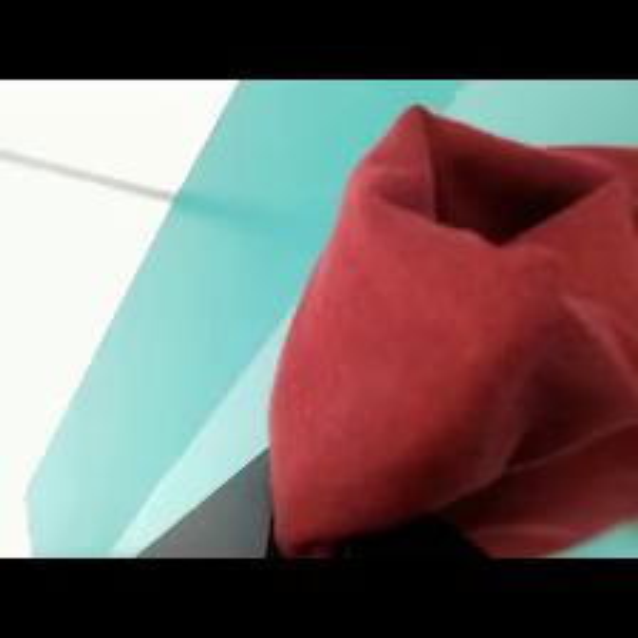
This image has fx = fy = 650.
checking depth order, the spot at 263,511 or the spot at 160,186 nearer the camera?

The spot at 263,511.

Estimate the distance from the camera to the spot at 240,482.

0.135 metres.

How far off is the spot at 263,511 from the spot at 240,482?

0.011 metres.

